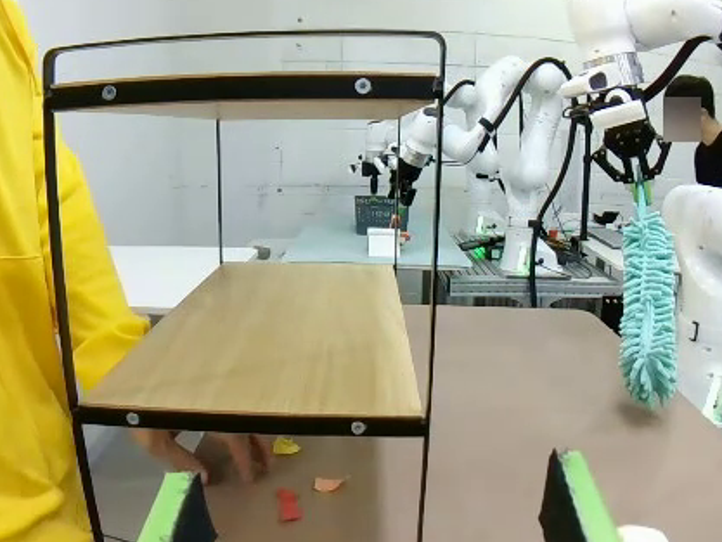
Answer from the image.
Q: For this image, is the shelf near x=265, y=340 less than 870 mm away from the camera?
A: Yes.
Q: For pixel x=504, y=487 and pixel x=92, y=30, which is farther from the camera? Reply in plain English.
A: Between pixel x=504, y=487 and pixel x=92, y=30, the one lying at greater depth is pixel x=92, y=30.
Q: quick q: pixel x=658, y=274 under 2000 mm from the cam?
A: Yes.
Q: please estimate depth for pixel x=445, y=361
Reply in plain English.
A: Pixel x=445, y=361 appears at a camera distance of 861 mm.
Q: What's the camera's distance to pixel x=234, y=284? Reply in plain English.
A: The distance from the camera to pixel x=234, y=284 is 595 mm.
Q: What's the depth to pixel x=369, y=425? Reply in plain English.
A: The z-distance from the camera to pixel x=369, y=425 is 331 mm.
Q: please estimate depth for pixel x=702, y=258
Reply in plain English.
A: Pixel x=702, y=258 appears at a camera distance of 918 mm.
